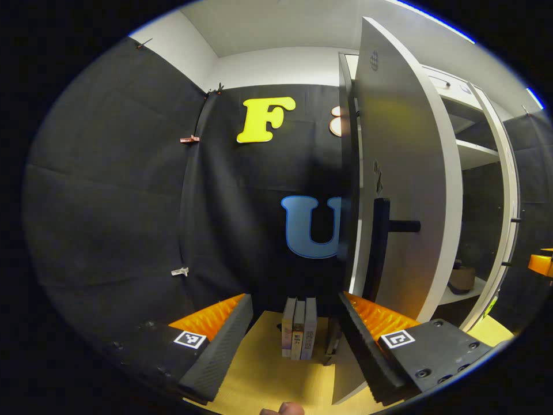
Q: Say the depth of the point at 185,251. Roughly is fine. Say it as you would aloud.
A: eighty-one centimetres
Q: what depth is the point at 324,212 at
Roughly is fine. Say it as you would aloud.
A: eighty-four centimetres
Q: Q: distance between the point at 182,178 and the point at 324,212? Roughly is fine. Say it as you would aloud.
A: seventy-one centimetres
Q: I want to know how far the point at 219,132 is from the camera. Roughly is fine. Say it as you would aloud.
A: eighty-eight centimetres
